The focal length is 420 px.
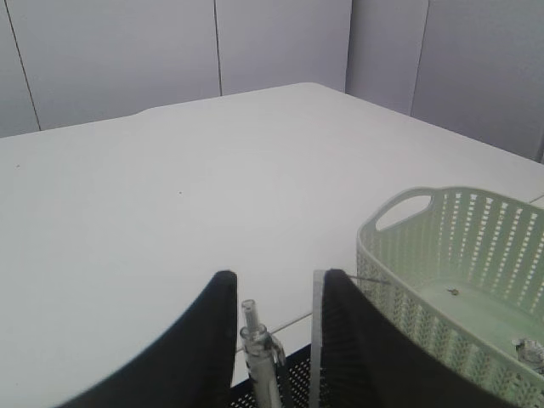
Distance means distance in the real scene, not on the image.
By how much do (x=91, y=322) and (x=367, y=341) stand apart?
320mm

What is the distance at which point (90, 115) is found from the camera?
0.901 meters

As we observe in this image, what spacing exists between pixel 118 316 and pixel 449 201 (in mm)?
293

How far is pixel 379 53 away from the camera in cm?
111.8

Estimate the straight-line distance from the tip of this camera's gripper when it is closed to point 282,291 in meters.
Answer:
0.261

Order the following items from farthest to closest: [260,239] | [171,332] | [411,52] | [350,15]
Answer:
[350,15] → [411,52] → [260,239] → [171,332]

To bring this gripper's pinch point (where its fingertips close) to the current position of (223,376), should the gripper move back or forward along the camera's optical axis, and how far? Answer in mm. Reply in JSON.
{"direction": "back", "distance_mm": 24}

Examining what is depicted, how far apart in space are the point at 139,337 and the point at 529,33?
80.6cm

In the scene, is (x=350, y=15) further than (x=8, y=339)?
Yes

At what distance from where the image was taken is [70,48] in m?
0.830

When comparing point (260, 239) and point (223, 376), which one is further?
point (260, 239)

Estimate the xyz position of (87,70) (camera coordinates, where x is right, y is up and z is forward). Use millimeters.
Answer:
(-378, 244, 862)

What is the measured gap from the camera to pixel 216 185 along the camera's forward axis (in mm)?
549

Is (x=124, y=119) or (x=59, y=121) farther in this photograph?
(x=59, y=121)

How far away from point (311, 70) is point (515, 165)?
0.652 meters

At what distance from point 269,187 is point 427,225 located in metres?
0.236

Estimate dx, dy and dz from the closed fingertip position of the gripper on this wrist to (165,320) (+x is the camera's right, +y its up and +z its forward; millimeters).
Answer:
(-90, -76, 224)

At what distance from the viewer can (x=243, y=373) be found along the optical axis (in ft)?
0.993

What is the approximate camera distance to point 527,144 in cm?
80.3

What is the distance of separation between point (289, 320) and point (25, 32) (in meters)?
0.758

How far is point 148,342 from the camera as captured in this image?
325 mm

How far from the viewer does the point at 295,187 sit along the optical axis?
0.546 metres

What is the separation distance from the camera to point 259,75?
1.061 metres

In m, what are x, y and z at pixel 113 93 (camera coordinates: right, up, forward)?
(-0.341, 0.208, 0.904)

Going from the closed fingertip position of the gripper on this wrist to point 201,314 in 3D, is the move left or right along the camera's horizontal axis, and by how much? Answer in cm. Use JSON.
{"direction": "left", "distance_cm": 1.8}

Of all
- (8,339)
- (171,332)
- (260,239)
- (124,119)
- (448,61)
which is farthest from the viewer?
(448,61)

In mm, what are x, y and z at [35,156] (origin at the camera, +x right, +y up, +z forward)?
(-350, 49, 624)
